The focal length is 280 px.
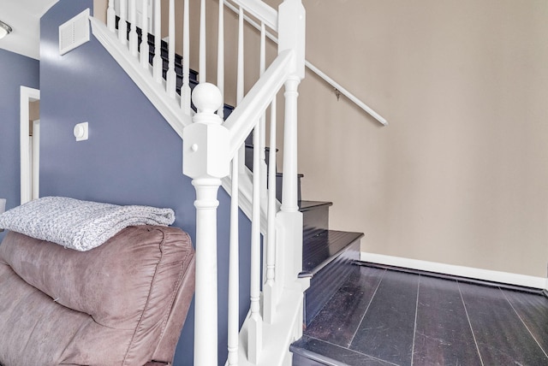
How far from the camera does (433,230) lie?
160 centimetres

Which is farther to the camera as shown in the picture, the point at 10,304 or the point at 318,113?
the point at 318,113

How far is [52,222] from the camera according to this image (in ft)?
3.44

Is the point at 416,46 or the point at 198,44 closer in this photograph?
the point at 416,46

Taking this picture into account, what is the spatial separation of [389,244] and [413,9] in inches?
56.5

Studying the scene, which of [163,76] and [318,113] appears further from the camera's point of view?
[318,113]

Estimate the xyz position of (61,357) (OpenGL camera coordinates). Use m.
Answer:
(-0.64, -0.53, -0.84)

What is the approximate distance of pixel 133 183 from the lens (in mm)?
1349

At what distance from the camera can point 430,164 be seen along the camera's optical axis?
1615 millimetres

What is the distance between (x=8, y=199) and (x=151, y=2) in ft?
8.36

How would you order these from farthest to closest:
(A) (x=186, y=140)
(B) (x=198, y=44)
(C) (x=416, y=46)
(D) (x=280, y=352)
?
(B) (x=198, y=44)
(C) (x=416, y=46)
(D) (x=280, y=352)
(A) (x=186, y=140)

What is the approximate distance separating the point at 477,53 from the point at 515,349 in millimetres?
1425

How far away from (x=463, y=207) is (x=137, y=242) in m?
1.63

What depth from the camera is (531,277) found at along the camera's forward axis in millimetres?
1396

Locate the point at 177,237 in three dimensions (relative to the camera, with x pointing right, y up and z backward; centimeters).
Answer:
(-35, -20, -100)

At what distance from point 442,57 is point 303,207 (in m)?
1.20

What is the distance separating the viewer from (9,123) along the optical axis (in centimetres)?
283

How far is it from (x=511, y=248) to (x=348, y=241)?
2.72 ft

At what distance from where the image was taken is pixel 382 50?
1746 millimetres

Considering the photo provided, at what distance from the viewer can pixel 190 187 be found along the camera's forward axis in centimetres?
114

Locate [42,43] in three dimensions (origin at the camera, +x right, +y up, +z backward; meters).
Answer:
(-1.62, 0.98, -1.93)

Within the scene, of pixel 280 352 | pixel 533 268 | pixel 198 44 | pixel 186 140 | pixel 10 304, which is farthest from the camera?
pixel 198 44

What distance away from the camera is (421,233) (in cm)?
163
